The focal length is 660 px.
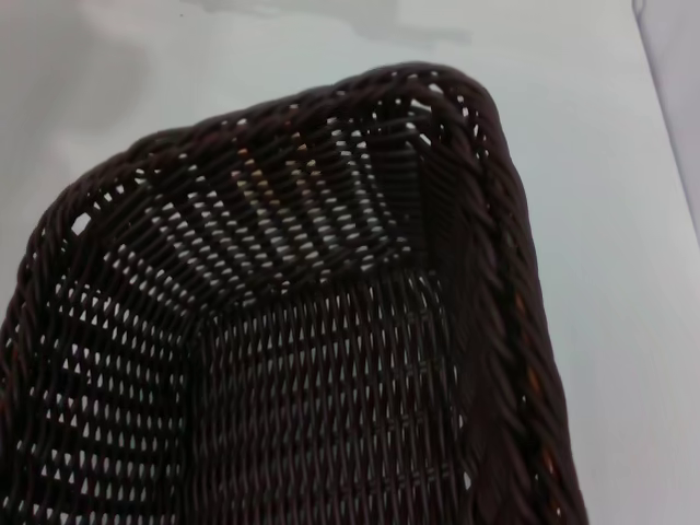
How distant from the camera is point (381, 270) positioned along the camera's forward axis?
0.397m
